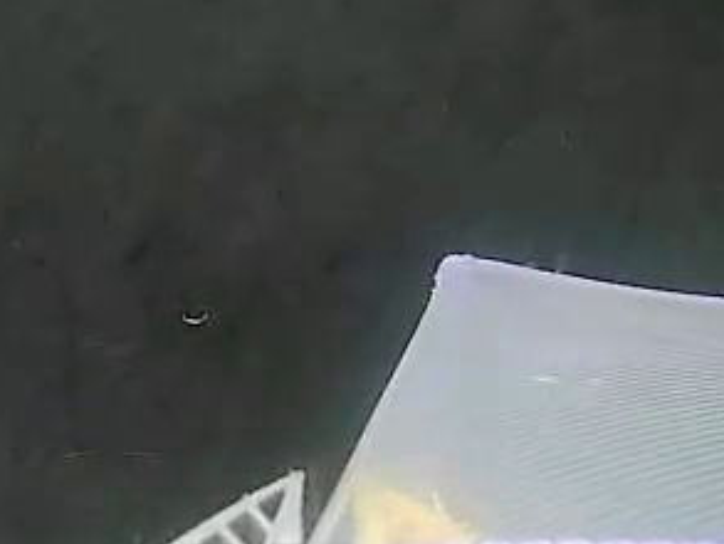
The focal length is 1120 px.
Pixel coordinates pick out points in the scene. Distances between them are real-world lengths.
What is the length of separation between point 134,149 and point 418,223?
65mm

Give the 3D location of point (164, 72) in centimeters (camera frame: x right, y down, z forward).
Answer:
(-4.4, -4.4, 25.6)

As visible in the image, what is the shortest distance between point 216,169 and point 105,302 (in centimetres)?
3.8

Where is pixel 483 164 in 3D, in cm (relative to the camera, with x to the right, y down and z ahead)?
(2.7, -2.4, 25.3)

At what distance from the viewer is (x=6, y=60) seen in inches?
10.16

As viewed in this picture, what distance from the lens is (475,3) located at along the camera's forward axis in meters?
0.256

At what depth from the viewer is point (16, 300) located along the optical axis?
253mm

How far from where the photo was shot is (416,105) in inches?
10.03

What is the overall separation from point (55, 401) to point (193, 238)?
1.84 inches

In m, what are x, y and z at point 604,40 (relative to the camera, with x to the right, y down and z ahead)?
(0.055, -0.052, 0.254)

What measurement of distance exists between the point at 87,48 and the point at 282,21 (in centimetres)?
4.4

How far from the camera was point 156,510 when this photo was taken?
24.8 cm

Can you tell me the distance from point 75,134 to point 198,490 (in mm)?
84

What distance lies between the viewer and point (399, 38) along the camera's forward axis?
25.6cm

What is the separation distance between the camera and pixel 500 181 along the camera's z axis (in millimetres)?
253

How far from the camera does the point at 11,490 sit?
0.250 meters

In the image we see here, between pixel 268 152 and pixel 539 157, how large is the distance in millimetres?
61

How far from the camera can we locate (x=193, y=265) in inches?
9.96
